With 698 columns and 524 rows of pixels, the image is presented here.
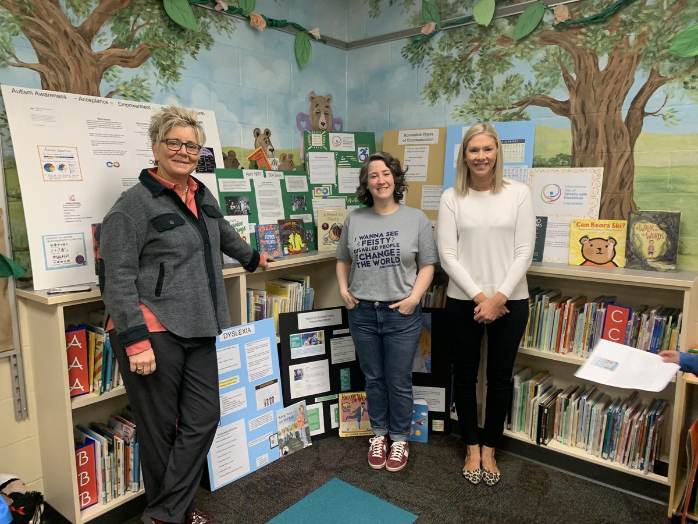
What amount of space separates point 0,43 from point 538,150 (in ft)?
8.29

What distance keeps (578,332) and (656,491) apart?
2.46ft

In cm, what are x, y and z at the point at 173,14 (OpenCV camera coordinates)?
(-87, -122, 244)

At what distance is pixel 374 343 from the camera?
242 cm

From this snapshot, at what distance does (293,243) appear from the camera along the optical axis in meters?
2.89

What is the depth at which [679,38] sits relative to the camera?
2238 mm

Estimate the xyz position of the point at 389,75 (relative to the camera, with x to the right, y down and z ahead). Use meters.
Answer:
(0.27, -1.25, 3.31)

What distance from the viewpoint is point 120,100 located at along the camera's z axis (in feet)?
7.23

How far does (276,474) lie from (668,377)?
1734mm

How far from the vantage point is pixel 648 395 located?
2.42 meters

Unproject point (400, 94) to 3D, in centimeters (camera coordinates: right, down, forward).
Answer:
(34, -111, 327)

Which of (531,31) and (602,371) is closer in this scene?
(602,371)

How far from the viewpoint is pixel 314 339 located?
9.06 ft

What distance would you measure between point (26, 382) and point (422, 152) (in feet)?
7.70

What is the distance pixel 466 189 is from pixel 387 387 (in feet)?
3.48

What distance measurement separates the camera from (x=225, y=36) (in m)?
2.74

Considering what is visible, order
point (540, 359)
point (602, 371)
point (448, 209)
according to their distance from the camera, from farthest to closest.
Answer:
point (540, 359), point (448, 209), point (602, 371)

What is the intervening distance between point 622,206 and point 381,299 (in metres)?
1.30

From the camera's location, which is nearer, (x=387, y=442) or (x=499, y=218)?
(x=499, y=218)

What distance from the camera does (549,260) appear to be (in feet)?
8.45

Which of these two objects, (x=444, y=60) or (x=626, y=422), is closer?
(x=626, y=422)

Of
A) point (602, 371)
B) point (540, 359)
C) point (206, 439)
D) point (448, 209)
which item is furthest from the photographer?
point (540, 359)

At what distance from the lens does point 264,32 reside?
295 centimetres
